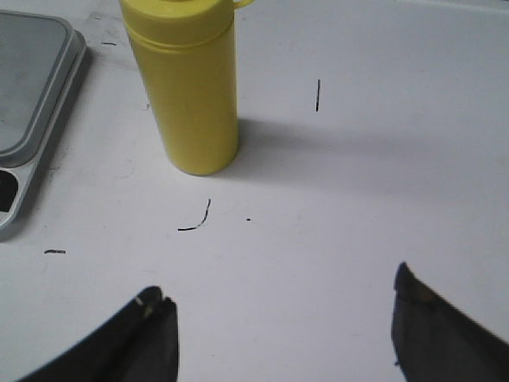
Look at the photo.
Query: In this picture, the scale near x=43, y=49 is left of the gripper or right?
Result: Left.
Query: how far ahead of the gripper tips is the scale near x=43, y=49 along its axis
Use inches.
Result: 11.2in.
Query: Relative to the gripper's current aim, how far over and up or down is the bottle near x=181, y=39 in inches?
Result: 2.1in to the left and 2.7in up.
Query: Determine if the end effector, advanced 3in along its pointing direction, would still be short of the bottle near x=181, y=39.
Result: Yes.
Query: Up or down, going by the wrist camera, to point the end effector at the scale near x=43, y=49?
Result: Up.
